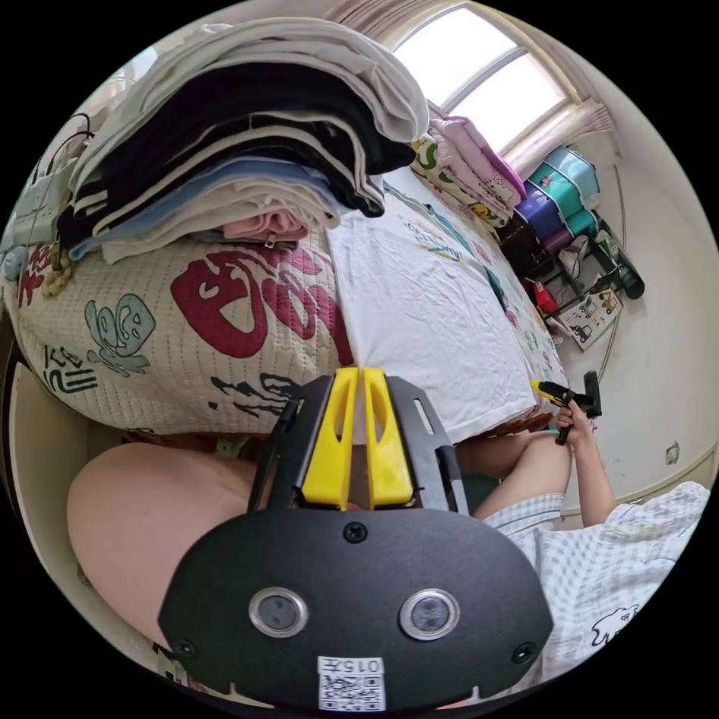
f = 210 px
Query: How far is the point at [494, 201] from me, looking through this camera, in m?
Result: about 1.304 meters
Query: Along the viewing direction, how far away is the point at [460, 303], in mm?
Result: about 468 millimeters
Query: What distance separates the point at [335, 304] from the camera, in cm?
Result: about 27.4 centimeters
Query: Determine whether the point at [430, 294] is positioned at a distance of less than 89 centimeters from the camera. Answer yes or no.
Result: yes
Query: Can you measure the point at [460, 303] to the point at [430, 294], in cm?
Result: about 11.8 centimeters
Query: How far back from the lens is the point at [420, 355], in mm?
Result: about 313 millimeters
